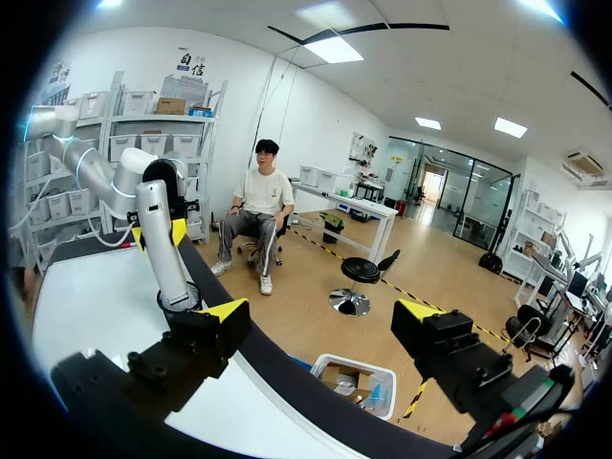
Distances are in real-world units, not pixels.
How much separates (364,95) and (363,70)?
1206 millimetres

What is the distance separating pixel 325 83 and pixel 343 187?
2.464 m

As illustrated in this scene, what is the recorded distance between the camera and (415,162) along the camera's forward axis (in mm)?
5370

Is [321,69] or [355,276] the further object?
[321,69]

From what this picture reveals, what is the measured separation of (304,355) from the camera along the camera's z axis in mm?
1109

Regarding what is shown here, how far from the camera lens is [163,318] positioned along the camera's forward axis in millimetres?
300

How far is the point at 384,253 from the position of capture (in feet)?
9.525

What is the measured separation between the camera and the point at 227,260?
1.730 m

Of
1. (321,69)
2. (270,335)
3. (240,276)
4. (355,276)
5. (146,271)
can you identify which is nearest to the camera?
(146,271)

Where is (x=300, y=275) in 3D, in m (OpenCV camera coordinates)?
(-0.172, 0.460, 1.987)

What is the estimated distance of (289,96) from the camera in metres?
2.716

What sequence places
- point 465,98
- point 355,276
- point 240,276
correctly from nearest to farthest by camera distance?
1. point 355,276
2. point 240,276
3. point 465,98

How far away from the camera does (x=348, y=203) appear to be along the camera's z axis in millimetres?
2076

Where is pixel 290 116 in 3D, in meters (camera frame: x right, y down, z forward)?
(-0.452, -1.860, 2.901)

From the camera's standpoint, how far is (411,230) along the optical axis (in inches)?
174.14

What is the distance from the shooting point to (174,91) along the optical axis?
1.335 meters

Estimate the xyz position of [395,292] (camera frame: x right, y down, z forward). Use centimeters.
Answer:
(82.4, 66.0, 196.3)

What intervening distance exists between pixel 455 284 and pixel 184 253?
300.9cm

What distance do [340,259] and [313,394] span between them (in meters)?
2.252

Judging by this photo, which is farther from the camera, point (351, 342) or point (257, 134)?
point (257, 134)

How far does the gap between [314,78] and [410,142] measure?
384.3 cm

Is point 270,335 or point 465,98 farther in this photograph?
point 465,98

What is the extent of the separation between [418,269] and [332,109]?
3335mm
